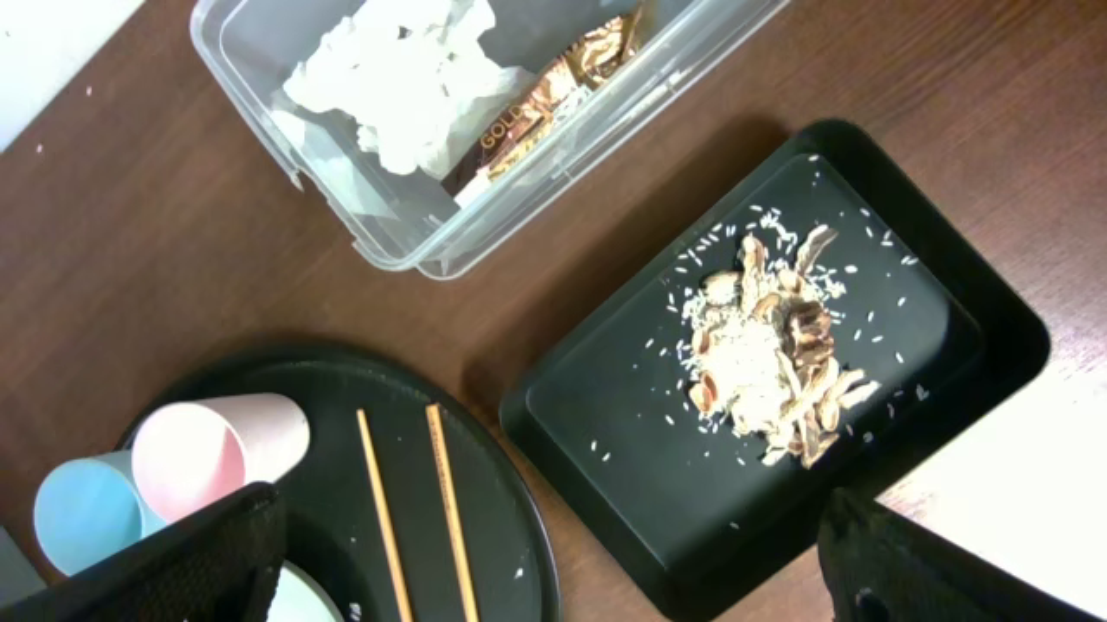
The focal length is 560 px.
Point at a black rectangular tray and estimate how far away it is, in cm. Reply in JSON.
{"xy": [701, 517], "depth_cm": 36.9}
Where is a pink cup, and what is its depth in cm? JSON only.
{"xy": [220, 443], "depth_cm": 35.1}
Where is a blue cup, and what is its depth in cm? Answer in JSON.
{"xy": [94, 517], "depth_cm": 37.1}
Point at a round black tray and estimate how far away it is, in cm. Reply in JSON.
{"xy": [339, 380], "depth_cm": 39.9}
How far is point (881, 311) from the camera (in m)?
0.347
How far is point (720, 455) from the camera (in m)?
0.365
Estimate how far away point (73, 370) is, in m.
0.442
